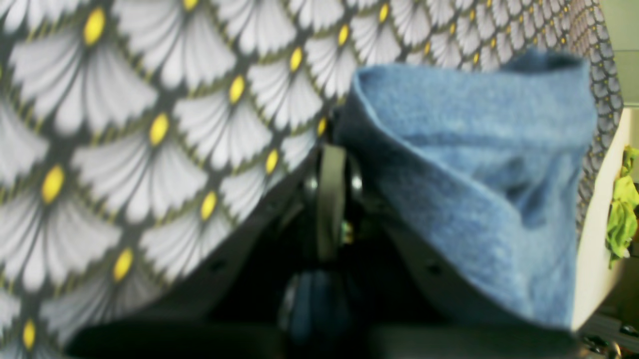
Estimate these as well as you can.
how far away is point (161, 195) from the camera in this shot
about 0.077 m
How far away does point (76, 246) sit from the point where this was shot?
about 0.067 m
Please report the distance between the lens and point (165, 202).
about 0.078 m
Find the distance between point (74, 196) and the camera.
about 0.066 m
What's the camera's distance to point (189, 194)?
about 0.083 m
